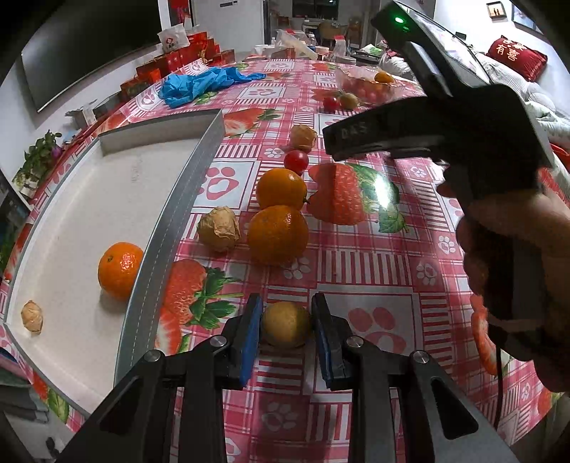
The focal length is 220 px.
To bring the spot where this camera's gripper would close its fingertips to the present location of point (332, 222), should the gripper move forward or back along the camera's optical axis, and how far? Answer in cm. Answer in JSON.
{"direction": "forward", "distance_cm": 3.0}

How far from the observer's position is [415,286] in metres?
0.132

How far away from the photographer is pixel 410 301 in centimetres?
12.7

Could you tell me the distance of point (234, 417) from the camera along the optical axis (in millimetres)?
91

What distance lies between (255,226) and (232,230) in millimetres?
20

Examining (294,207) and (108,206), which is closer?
(294,207)

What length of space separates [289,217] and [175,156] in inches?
6.64

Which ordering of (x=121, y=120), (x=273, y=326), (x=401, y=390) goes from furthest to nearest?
(x=121, y=120)
(x=273, y=326)
(x=401, y=390)

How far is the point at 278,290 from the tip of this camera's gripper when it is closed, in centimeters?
0.8

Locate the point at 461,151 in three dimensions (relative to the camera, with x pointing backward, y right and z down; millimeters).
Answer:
(-63, 72, -38)

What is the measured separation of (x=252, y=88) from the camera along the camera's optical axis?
1.077 ft

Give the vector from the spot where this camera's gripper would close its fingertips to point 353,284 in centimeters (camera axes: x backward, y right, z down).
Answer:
(-0.4, 4.3, -0.9)

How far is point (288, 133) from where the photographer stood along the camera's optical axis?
0.754ft

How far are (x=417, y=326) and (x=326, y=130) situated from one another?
0.461 feet

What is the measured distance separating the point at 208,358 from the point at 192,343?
0.058 metres

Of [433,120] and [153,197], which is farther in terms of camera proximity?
[153,197]

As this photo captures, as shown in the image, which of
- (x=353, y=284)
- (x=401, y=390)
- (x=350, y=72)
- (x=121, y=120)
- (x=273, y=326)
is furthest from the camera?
(x=350, y=72)

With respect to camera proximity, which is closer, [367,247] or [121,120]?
[367,247]

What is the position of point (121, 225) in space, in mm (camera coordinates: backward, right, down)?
(-155, -148, -16)

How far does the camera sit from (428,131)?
0.071 metres

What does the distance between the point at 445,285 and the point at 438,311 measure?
2.3cm

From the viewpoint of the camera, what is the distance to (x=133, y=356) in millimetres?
86

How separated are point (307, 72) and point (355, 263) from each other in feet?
1.623

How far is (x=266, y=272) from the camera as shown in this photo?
140 mm

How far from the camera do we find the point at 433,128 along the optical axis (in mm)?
69

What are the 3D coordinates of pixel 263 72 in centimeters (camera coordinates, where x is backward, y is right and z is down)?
(-40.3, -5.6, -40.4)

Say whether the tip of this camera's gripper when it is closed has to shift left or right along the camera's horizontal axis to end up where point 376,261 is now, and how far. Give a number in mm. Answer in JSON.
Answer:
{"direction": "right", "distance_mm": 62}
